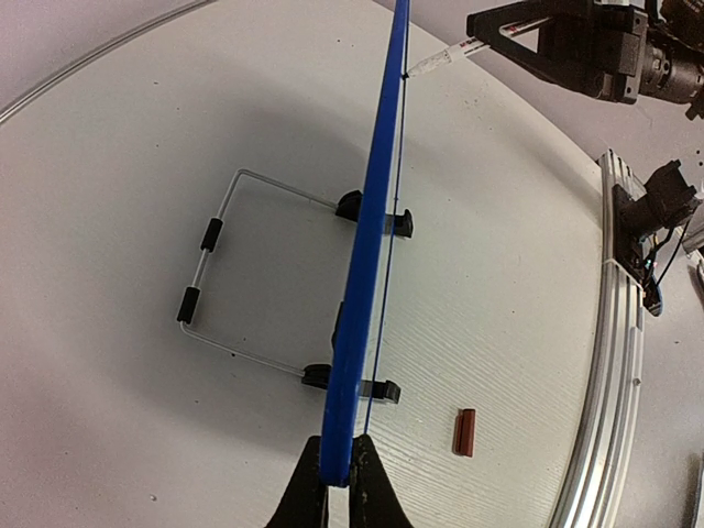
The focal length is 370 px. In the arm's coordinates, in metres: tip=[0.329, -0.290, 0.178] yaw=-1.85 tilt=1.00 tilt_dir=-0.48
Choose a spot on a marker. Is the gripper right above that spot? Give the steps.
Marker: pixel (470, 46)
Where the gripper would land: (269, 448)
Offset right in the image ≈ 0.076 m
Offset up in the image ≈ 0.213 m
Image right, in the arm's axes = (cos(yaw), sin(yaw)) = (cos(-1.85), sin(-1.85)) = (-0.276, -0.961)
Image up, in the arm's axes = (-sin(yaw), cos(yaw)) = (0.961, -0.276)
Move = offset right × image right + offset up × image up = 0.076 × (-0.276, -0.961) + 0.213 × (0.961, -0.276) = (0.184, -0.132) m
Goal = tip + move = (0.329, -0.290) + (0.184, -0.132) = (0.513, -0.422) m
Distance to move = √(0.184² + (-0.132)²) = 0.226 m
Lined up (within 0.02 m)? 0.226 ≥ 0.02, so no
